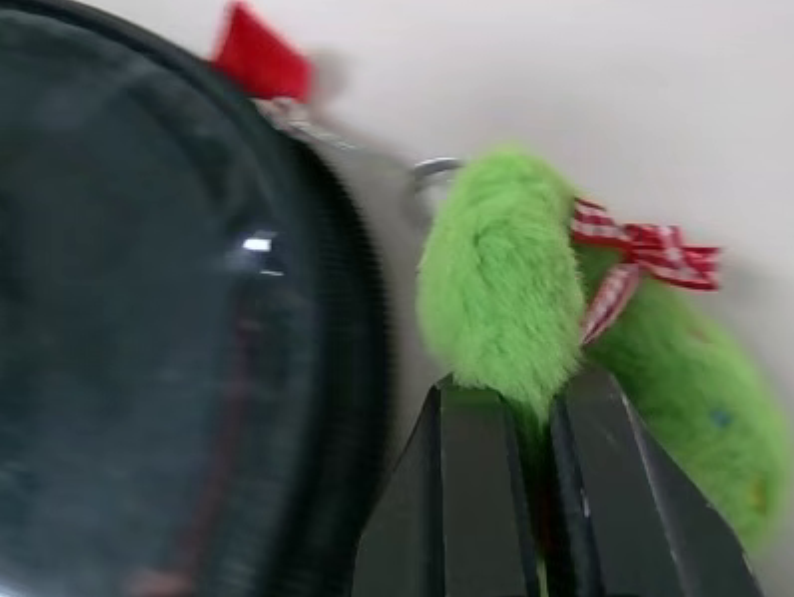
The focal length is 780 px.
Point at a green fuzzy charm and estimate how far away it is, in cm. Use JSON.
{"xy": [507, 280], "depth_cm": 8.9}
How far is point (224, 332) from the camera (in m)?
0.124
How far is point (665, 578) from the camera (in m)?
0.062
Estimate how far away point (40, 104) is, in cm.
15.0
